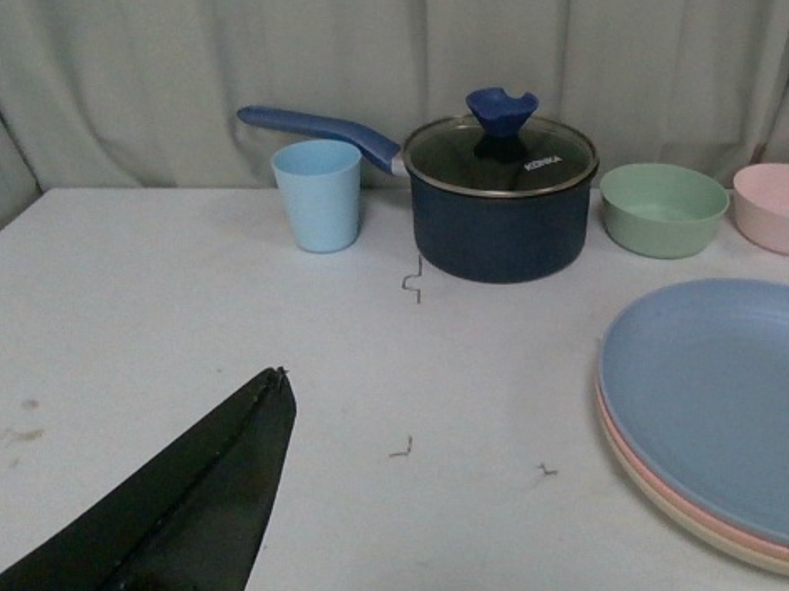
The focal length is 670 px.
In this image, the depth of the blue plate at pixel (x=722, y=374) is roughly 458 millimetres.
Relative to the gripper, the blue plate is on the right.
